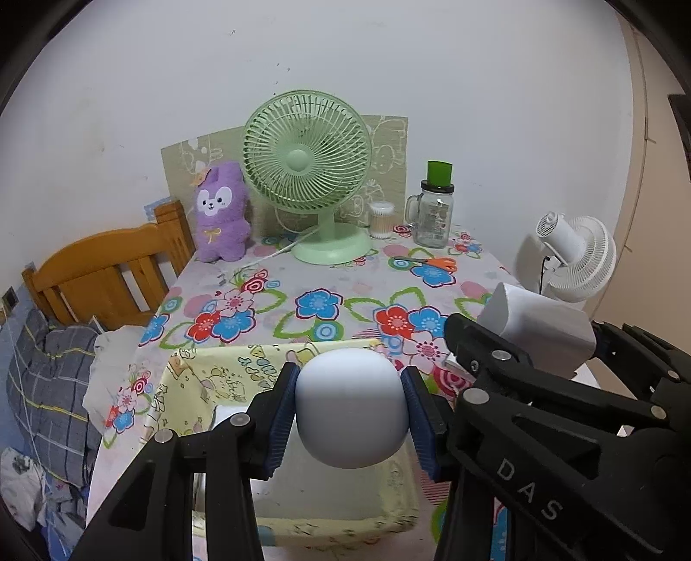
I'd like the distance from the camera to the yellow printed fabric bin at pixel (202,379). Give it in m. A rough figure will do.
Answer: The yellow printed fabric bin at pixel (202,379) sits about 0.23 meters away.
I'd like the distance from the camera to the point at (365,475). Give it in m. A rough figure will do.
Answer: The point at (365,475) sits about 0.21 meters away.
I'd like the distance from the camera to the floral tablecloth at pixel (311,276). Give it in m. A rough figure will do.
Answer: The floral tablecloth at pixel (311,276) sits about 0.49 meters away.
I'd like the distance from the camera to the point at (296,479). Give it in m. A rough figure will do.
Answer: The point at (296,479) sits about 0.21 meters away.
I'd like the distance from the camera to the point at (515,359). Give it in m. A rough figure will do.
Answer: The point at (515,359) sits about 0.08 meters away.
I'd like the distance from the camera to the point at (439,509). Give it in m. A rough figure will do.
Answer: The point at (439,509) sits about 0.18 meters away.
